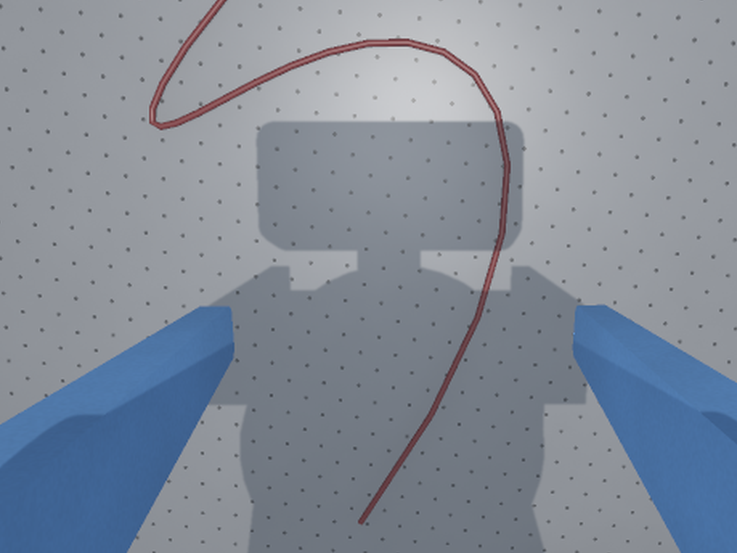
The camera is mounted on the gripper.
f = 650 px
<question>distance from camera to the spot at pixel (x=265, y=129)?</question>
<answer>about 31.6 cm</answer>
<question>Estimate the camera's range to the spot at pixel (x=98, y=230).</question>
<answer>about 33.4 cm</answer>
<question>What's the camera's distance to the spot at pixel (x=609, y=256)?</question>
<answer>about 31.7 cm</answer>
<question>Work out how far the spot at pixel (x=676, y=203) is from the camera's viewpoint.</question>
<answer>about 30.9 cm</answer>
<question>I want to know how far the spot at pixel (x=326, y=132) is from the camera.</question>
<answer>about 31.4 cm</answer>
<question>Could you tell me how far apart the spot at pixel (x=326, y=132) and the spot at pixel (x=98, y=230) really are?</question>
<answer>about 12.4 cm</answer>
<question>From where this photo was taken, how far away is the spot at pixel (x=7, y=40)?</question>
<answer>about 31.6 cm</answer>
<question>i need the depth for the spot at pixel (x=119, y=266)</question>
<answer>about 33.7 cm</answer>
